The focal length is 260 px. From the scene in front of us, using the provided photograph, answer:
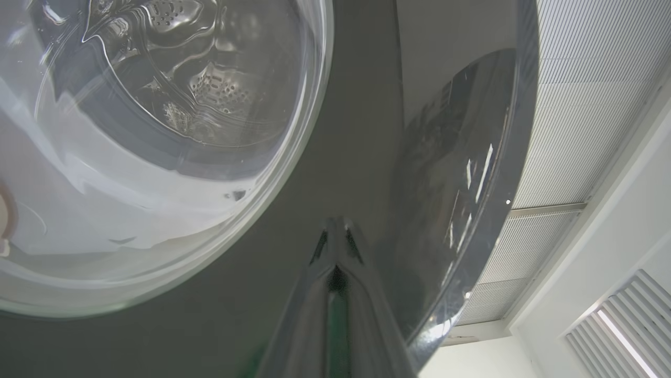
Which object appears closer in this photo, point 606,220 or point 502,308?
point 606,220

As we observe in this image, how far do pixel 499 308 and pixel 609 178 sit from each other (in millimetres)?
1535

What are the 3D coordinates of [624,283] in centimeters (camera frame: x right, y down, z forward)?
(190.3, 53.1, 159.9)

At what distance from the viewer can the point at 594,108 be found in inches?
54.71

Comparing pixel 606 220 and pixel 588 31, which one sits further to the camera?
pixel 606 220

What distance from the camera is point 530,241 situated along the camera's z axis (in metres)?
1.958

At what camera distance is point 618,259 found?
1.626m

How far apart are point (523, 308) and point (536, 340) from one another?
0.933 feet

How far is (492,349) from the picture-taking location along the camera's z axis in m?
2.387

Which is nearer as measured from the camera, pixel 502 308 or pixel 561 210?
pixel 561 210

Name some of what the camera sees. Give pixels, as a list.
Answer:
- door (367,132)

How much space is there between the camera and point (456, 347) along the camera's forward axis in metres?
2.435

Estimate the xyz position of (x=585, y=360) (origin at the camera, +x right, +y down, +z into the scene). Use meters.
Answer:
(1.875, 1.193, 1.833)

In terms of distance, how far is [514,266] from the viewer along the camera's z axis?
6.988 ft

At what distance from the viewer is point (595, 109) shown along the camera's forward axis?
4.576 ft

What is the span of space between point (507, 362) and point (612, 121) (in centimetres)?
212.5

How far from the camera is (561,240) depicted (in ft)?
6.518

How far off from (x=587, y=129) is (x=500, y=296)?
1.619m
